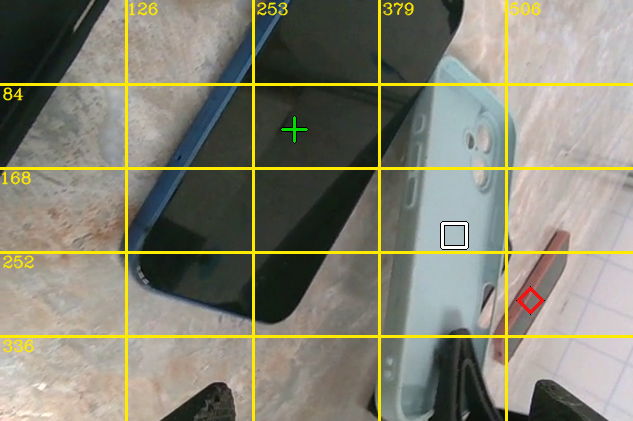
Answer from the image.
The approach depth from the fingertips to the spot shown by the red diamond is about 32.0cm.
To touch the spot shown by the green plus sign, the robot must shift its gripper 2.6cm to the left, 4.1cm up and 7.1cm forward.
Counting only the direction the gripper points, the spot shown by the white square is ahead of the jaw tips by 11.4cm.
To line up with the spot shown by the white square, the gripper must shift right.
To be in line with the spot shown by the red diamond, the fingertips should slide 15.4cm to the right.
